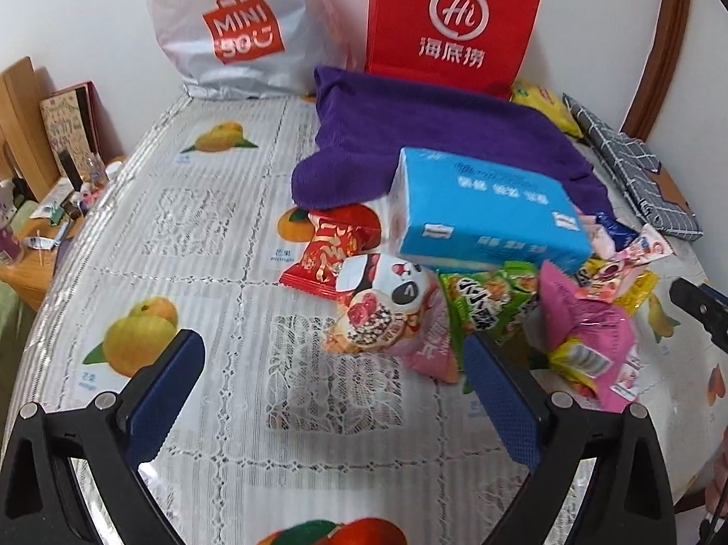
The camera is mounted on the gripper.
Operator: In the photo, does the white plastic bag at <243, 16> lie right or left of the purple towel at <369, 116>?
Robot: left
Operator: To reach the white plastic bag at <243, 16>, which vertical direction in the picture must the panda snack packet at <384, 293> travel?
Robot: up
Operator: Given that the white plastic bag at <243, 16> won't move, must the panda snack packet go left or right to reach it?
Robot: left
Operator: If the red paper bag at <452, 2> were picked up and set down at the white plastic bag at <243, 16>, which way would it have moved across the image: left or right?
Robot: left
